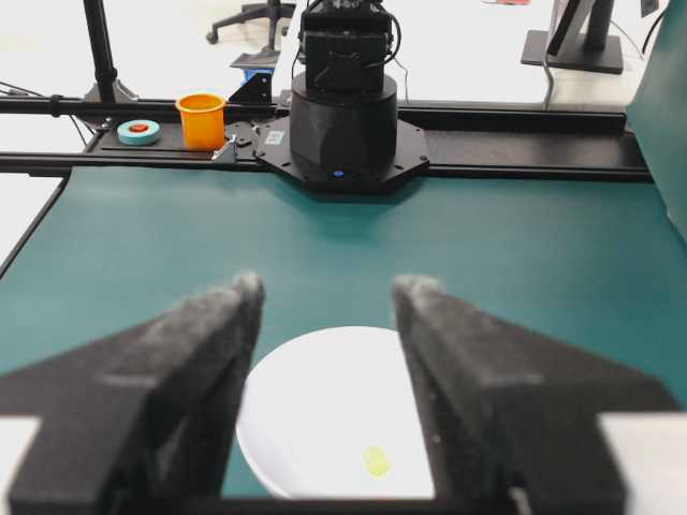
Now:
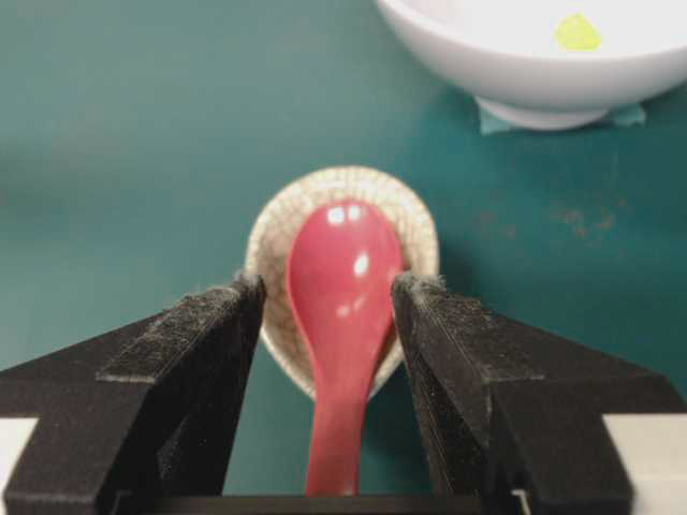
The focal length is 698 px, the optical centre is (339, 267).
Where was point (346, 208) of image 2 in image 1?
out of view
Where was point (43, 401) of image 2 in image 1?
on the gripper
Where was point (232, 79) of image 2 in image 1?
hidden
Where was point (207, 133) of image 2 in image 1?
hidden
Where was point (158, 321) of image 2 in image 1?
on the gripper
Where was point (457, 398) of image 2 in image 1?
on the gripper
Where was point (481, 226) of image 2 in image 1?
out of view
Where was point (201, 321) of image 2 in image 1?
on the gripper
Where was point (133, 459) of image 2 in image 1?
on the gripper
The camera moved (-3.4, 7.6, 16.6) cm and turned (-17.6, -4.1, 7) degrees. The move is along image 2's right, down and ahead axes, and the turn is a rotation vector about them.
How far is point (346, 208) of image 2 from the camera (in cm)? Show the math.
Same point in image 1: out of view, so can't triangulate
Depth by eye: about 24.2 cm
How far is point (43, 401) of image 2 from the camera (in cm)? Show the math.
Same point in image 1: it moves with the camera, so can't triangulate
Depth by eye: about 8.0 cm
